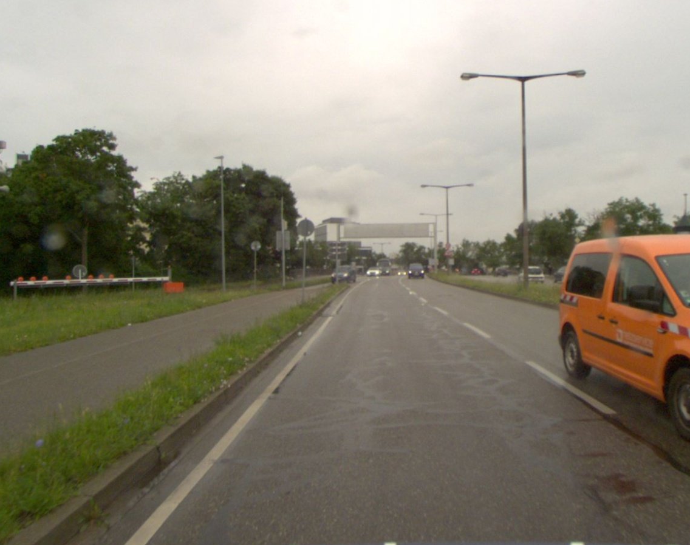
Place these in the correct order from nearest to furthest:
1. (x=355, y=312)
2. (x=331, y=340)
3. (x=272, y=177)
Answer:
1. (x=331, y=340)
2. (x=355, y=312)
3. (x=272, y=177)

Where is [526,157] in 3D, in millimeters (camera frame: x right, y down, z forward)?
(8415, -5272, 24566)

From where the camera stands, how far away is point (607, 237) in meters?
70.9

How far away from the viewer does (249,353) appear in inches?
372

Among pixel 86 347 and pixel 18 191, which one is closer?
pixel 86 347

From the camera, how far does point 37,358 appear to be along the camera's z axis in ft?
32.8

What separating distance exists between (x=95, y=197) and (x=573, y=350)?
36.3 meters

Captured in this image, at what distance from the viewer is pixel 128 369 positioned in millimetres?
8870

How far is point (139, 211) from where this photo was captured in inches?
1713

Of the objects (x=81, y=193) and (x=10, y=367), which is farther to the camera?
(x=81, y=193)

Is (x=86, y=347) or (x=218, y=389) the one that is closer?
(x=218, y=389)

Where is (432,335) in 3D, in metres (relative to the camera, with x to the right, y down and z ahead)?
(2.15, 1.49, 12.95)

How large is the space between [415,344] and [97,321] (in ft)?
30.6

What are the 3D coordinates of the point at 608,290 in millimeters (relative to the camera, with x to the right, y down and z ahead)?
(3770, 259, 7528)

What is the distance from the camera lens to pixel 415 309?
20.8 m

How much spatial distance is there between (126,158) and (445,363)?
3547 centimetres

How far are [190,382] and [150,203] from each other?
46149mm

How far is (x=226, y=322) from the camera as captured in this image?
15573 mm

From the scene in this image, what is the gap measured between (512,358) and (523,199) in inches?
666

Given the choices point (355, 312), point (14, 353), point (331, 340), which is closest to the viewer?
point (14, 353)

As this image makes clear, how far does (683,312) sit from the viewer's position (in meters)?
5.74

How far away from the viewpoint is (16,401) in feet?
22.6

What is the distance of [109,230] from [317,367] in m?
38.2
